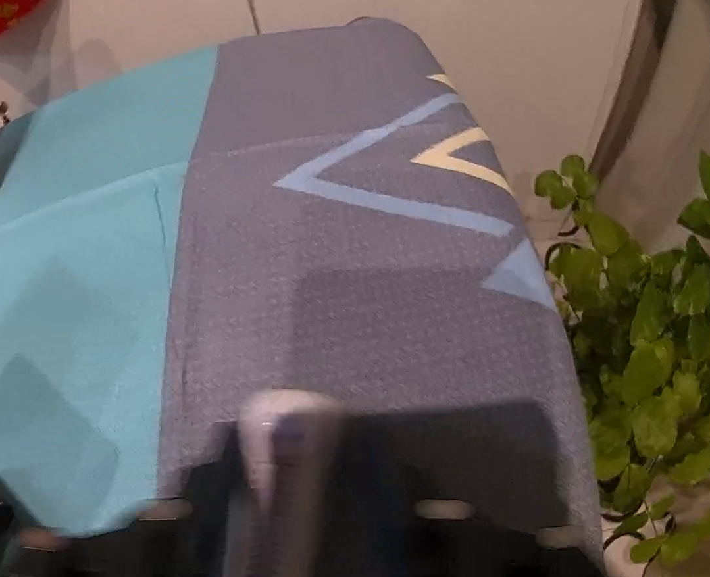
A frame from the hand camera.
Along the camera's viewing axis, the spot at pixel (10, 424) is 0.125m out.
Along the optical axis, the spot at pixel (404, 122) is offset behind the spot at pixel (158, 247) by 0.037m.
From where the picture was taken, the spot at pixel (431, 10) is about 0.423m away.
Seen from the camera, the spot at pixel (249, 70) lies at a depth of 0.259m.
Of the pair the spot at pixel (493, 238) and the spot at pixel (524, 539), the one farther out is the spot at pixel (493, 238).
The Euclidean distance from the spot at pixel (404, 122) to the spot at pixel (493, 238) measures 0.087m.
